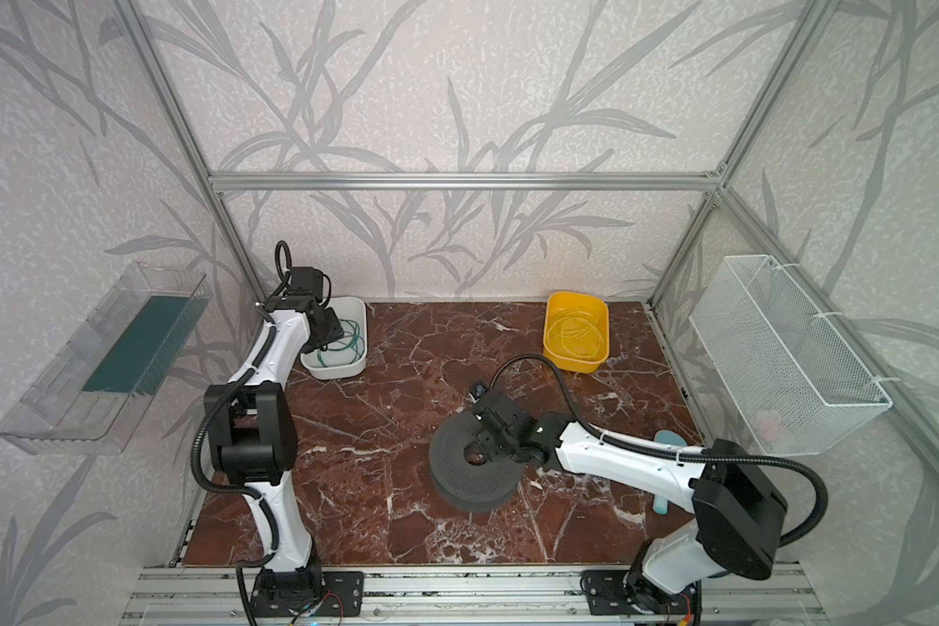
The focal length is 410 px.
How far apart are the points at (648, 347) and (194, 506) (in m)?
1.187
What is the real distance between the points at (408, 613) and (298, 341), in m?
0.527
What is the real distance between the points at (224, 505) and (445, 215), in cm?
83.7
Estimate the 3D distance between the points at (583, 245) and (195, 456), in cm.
102.9
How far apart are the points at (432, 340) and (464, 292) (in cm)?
21.0
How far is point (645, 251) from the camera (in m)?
1.153
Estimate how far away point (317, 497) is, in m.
0.871
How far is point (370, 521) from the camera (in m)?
0.838
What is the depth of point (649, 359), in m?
1.105
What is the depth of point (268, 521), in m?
0.584
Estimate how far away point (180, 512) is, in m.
0.891
